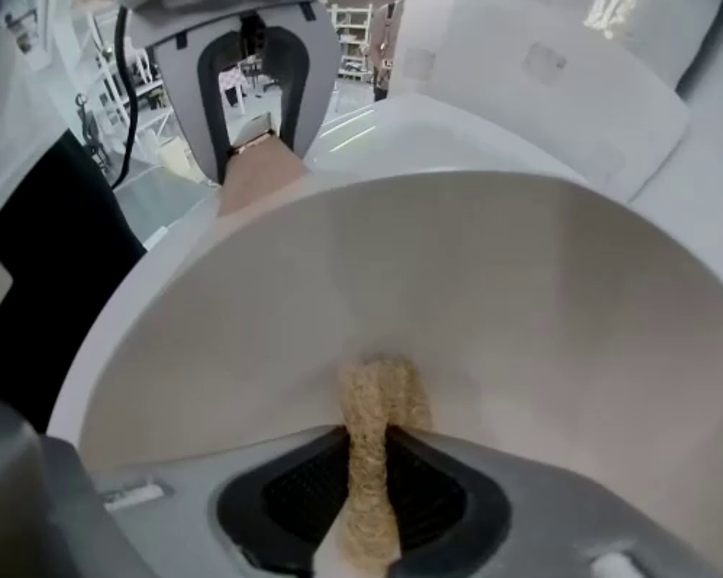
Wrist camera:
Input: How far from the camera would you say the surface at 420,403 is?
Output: roughly 0.110 metres
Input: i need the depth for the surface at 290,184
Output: roughly 0.099 metres
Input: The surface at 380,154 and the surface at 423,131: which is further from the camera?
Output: the surface at 423,131
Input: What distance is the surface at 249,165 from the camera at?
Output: roughly 0.109 metres
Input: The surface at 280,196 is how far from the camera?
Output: roughly 0.096 metres
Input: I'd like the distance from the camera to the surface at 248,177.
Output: roughly 0.106 metres
